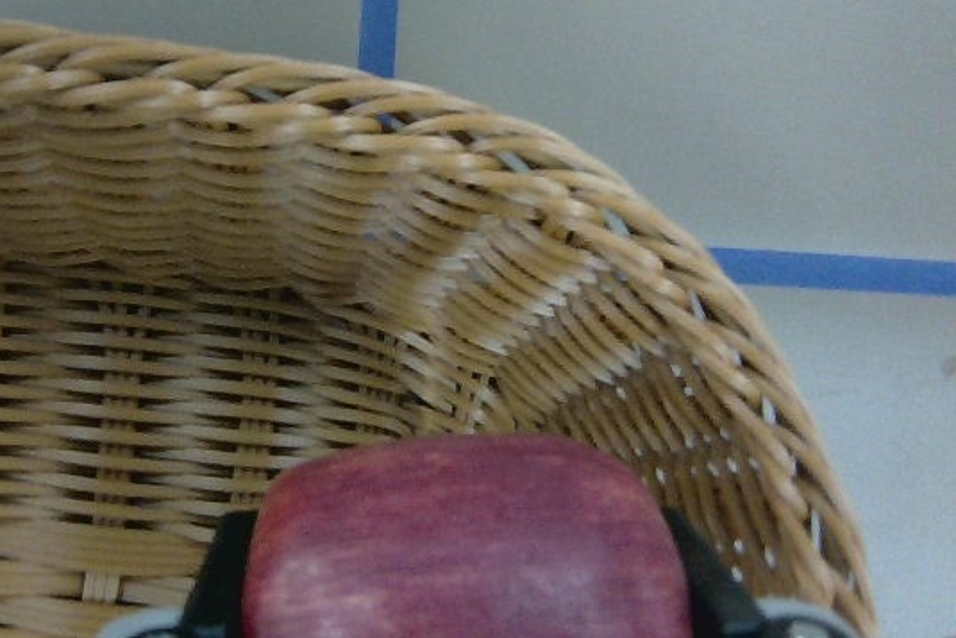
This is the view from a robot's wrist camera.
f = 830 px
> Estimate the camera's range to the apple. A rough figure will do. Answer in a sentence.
The estimated depth of the apple from the camera is 125 millimeters.
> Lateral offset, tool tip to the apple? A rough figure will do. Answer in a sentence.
The sideways correction needed to align the end effector with the apple is 3 millimeters to the left.
